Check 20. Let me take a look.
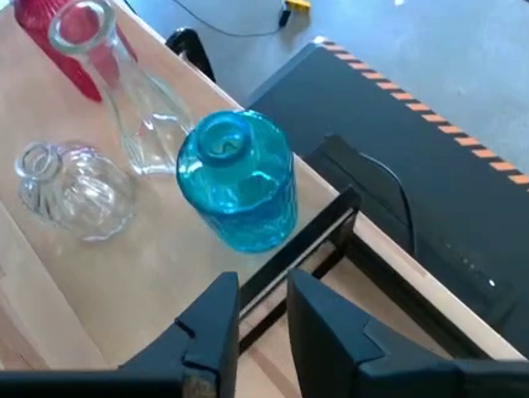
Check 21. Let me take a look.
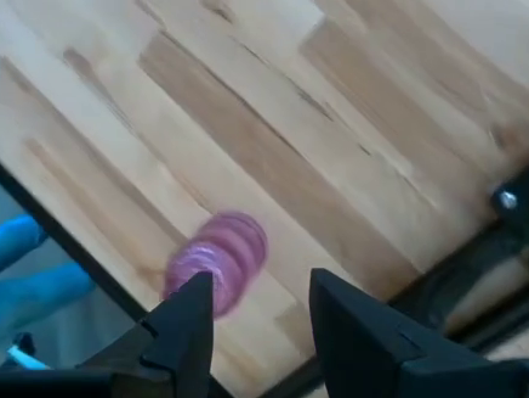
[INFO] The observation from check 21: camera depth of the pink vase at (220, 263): 0.281 meters
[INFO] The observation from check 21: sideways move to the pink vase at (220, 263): left: 0.014 meters
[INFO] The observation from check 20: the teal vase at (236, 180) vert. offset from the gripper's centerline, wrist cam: up: 0.005 meters
